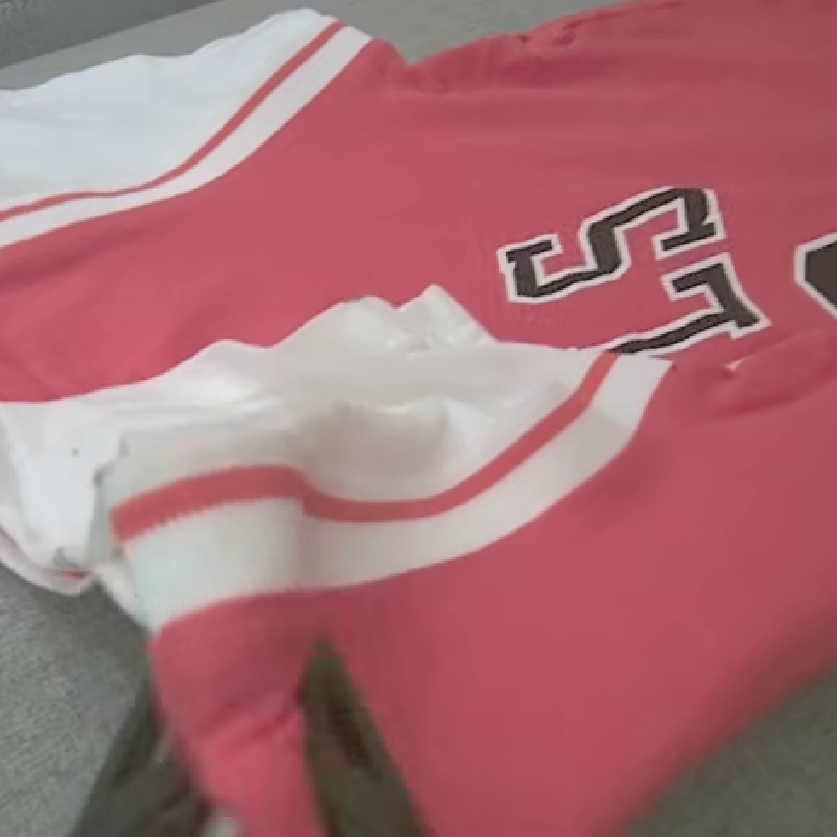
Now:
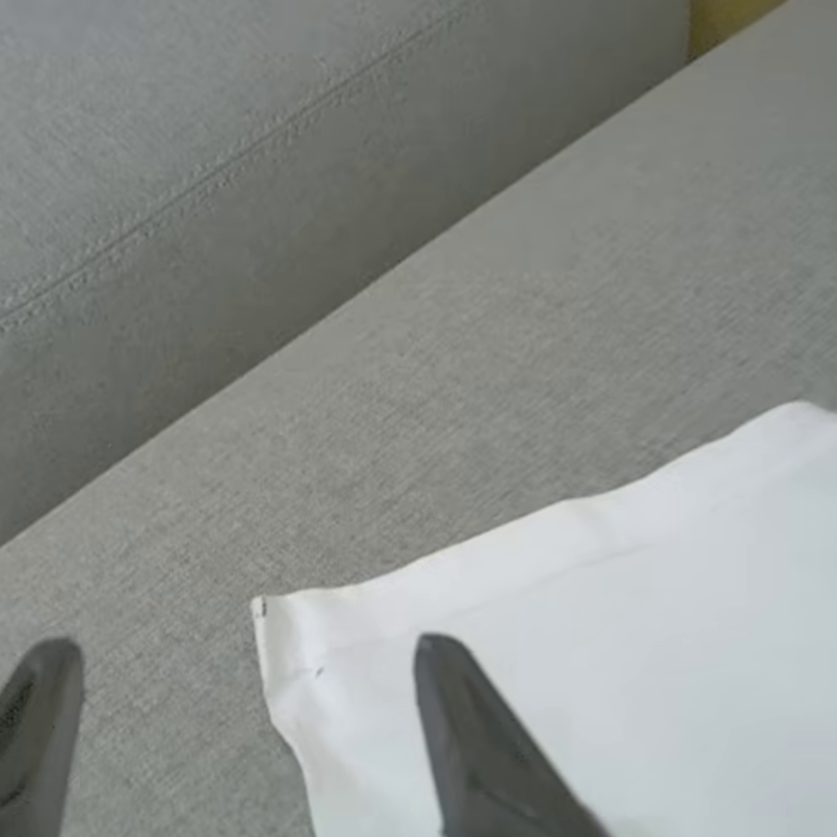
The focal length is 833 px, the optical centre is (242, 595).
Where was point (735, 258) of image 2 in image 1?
out of view
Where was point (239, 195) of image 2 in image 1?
out of view
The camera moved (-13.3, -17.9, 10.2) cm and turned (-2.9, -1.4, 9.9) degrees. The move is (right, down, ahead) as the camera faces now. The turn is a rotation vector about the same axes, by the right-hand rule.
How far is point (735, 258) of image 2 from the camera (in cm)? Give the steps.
Match in image 1: out of view, so can't triangulate
Depth by eye ≈ 22.4 cm
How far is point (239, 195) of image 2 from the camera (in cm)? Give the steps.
Match in image 1: out of view, so can't triangulate
Depth by eye ≈ 35.6 cm
